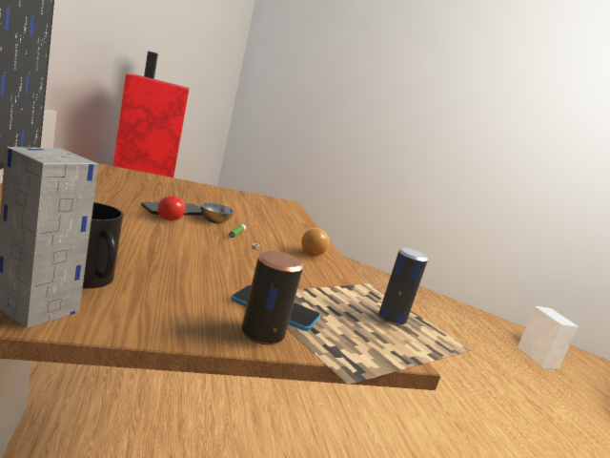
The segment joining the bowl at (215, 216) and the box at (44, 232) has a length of 59.2 cm.
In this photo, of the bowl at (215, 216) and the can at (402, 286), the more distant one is the bowl.
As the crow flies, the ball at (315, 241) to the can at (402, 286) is 29.7 cm.
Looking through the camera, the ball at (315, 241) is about 104.9 cm away.
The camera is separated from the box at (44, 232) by 52.7 cm.
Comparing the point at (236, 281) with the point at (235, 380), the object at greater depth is the point at (235, 380).
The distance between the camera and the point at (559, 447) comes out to 222.1 cm.
